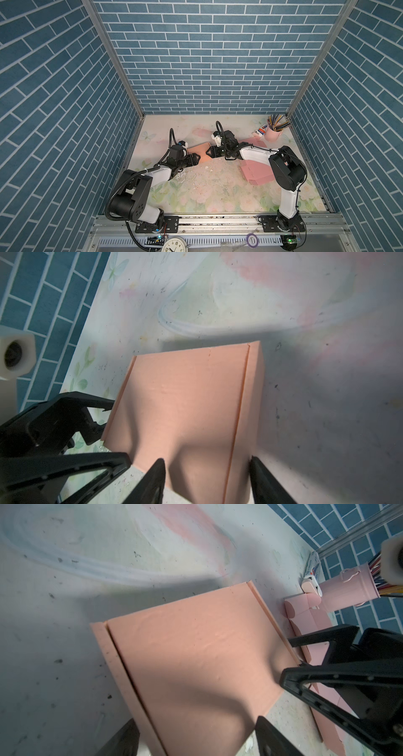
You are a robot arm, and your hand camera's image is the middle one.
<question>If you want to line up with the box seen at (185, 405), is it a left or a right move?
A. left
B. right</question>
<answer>A</answer>
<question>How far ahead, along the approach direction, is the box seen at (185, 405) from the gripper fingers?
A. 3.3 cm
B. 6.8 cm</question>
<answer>A</answer>
